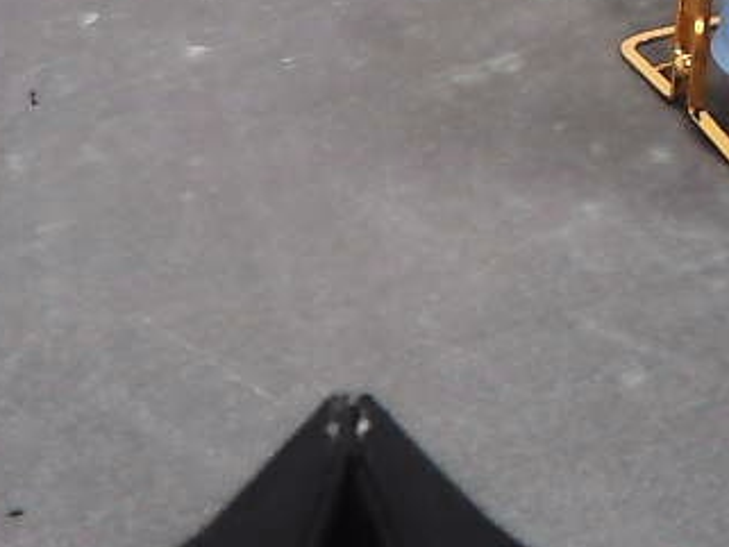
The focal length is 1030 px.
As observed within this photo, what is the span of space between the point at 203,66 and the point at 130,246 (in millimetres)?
135

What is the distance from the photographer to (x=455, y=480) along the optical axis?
0.265 meters

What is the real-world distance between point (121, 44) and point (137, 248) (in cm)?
17.7

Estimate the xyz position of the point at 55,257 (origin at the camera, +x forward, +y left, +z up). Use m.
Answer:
(0.363, 0.109, 0.006)

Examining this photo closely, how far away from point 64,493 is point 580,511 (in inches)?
5.29

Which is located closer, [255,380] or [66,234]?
[255,380]

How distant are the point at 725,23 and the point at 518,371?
12.8 cm

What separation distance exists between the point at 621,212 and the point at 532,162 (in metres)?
0.043

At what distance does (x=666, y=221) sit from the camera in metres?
0.335

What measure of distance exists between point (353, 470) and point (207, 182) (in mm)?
290

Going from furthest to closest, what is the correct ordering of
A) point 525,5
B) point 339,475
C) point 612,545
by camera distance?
point 525,5 > point 612,545 > point 339,475

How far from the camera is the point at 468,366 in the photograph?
11.64 inches

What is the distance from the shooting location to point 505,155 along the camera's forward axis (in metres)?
0.378

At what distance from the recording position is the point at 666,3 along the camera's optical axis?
45.6 centimetres

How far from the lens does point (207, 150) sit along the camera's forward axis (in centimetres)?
40.7

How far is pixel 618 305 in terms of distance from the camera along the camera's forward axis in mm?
307

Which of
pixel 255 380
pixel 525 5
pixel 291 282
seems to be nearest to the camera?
pixel 255 380

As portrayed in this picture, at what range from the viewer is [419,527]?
9.6 cm

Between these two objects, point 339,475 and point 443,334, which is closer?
point 339,475

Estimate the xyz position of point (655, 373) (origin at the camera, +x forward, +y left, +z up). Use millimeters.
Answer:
(284, -79, -27)

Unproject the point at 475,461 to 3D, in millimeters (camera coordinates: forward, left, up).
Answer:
(268, -29, -48)

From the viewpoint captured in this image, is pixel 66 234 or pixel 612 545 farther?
pixel 66 234

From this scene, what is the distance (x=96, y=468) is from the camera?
283 millimetres
